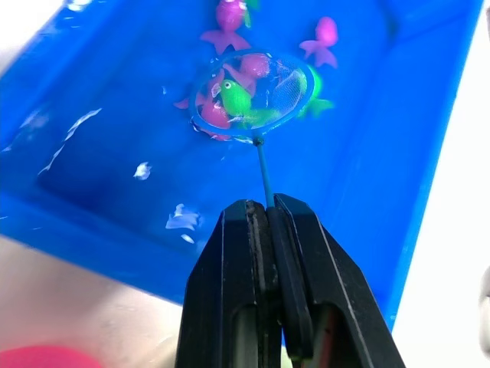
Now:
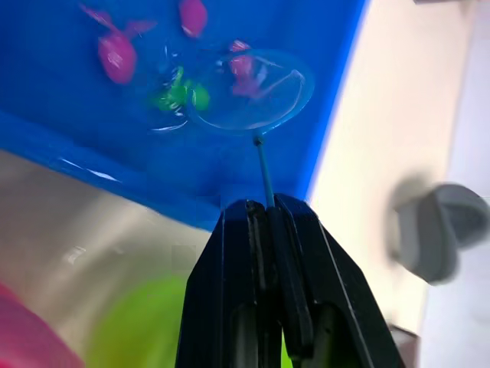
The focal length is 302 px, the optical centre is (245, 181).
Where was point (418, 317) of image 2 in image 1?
out of view
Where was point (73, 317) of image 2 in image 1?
out of view
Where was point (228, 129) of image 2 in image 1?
hidden
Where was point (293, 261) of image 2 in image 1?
on the gripper
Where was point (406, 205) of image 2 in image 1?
out of view
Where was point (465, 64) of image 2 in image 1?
out of view
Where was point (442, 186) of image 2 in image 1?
out of view
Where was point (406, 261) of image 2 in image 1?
out of view
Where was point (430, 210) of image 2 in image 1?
out of view
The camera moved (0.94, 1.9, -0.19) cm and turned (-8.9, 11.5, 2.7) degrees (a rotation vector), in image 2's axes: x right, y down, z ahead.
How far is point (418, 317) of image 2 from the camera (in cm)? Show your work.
Same point in image 1: out of view, so can't triangulate
Depth ≈ 46.1 cm
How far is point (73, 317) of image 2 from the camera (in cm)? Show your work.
Same point in image 1: out of view, so can't triangulate
Depth ≈ 16.3 cm
